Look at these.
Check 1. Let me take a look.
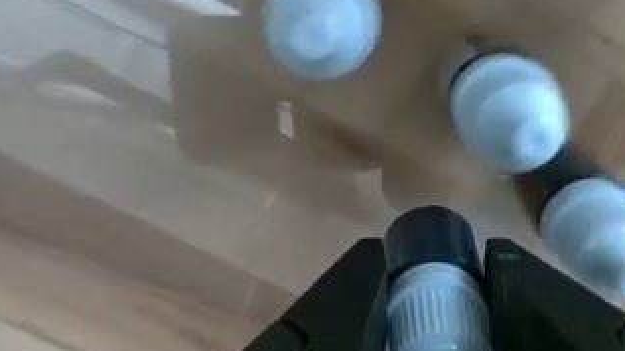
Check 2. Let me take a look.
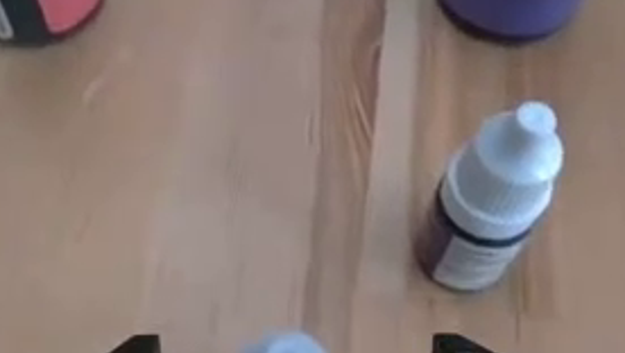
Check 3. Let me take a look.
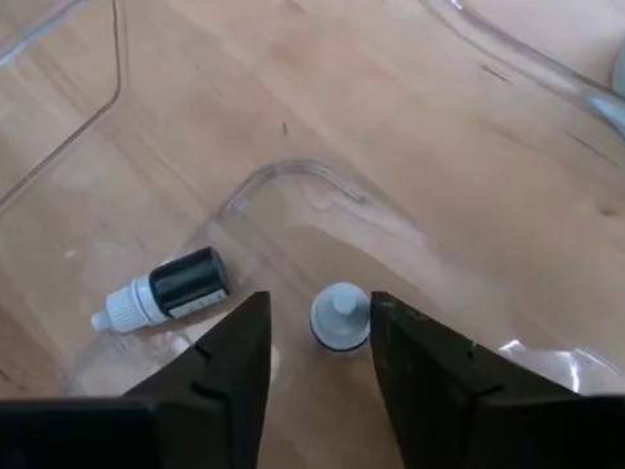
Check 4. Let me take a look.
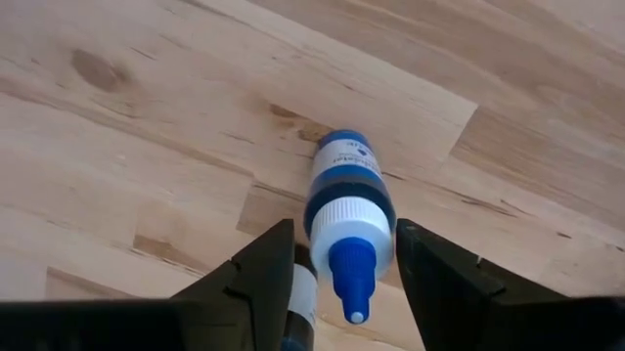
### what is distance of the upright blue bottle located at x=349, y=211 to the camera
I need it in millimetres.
About 102 millimetres

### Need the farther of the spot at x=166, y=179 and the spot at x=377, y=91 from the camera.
The spot at x=166, y=179

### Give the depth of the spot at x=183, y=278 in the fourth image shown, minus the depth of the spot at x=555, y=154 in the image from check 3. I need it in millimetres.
53 millimetres

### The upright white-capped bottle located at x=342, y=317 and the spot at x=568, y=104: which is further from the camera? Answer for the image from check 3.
The spot at x=568, y=104

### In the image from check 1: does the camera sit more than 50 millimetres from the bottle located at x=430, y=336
Yes

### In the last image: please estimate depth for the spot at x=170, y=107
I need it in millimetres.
About 185 millimetres

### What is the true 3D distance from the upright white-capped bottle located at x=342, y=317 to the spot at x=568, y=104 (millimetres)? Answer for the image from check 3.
About 146 millimetres

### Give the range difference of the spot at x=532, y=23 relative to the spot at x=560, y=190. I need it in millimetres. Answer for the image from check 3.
About 28 millimetres

